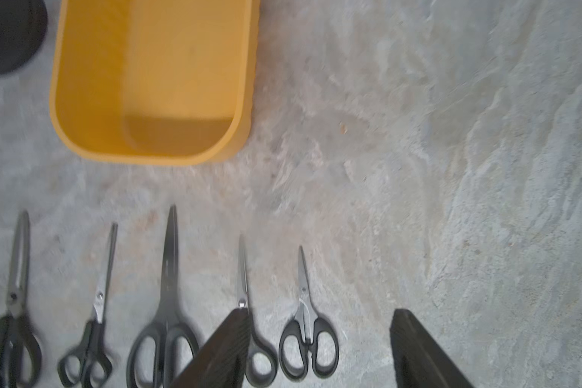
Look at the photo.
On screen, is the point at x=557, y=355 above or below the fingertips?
below
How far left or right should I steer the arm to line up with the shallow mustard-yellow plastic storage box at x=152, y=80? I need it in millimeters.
187 mm to the left
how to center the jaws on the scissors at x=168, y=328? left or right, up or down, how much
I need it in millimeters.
156 mm to the left, then 160 mm down
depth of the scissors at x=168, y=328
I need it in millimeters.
260 mm
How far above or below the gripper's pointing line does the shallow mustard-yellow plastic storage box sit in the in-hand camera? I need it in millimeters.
49 mm up
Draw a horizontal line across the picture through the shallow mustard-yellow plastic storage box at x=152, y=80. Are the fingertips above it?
no
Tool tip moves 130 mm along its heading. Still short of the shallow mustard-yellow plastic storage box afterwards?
yes
